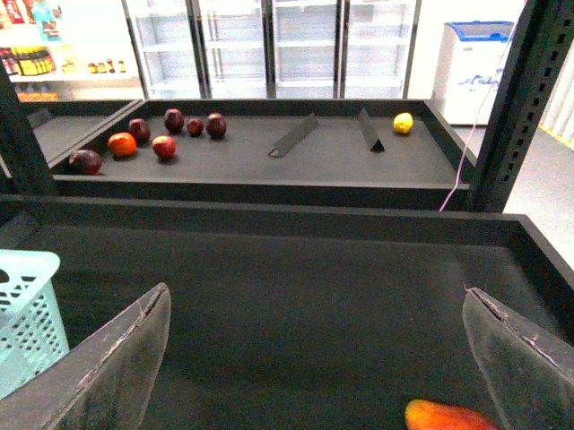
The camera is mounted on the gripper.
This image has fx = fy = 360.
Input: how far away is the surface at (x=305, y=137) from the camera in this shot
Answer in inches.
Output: 53.1 inches.
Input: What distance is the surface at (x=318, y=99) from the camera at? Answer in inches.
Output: 60.1 inches.
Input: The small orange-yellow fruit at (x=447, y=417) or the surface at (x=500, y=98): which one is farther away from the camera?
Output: The surface at (x=500, y=98).
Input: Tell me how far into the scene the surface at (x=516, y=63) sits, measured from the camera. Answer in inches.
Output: 25.1 inches.
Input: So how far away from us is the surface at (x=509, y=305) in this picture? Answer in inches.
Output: 25.3 inches.
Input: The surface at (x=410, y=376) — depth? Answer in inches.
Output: 20.6 inches.
